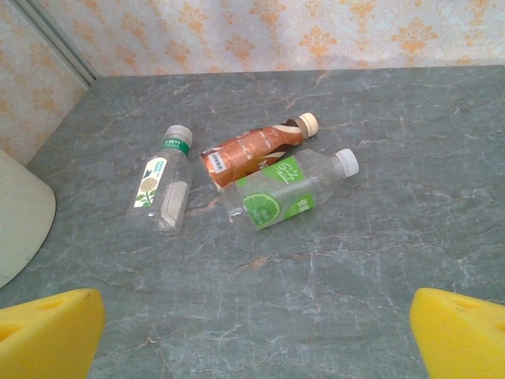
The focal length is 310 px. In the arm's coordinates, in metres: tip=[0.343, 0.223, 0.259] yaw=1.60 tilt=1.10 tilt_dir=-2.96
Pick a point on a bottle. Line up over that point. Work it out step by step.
Bottle: pixel (251, 151)
Going straight down, the gripper lands at: (334, 373)
Error right in the picture ≈ -0.063 m
Error up in the picture ≈ 0.238 m
Picture right, in the arm's axes = (cos(yaw), sin(yaw)) = (cos(1.60), sin(1.60)) = (-0.029, 1.000)
Picture up, in the arm's axes = (-sin(yaw), cos(yaw)) = (-1.000, -0.029)
Move = error right × picture right + error up × picture up = -0.063 × (-0.029, 1.000) + 0.238 × (-1.000, -0.029) = (-0.236, -0.070) m
Goal = tip + move = (0.343, 0.223) + (-0.236, -0.070) = (0.107, 0.153) m
Length of the move = √((-0.236)² + (-0.070)²) = 0.246 m
Already lined up (within 0.02 m)? 0.246 ≥ 0.02, so no
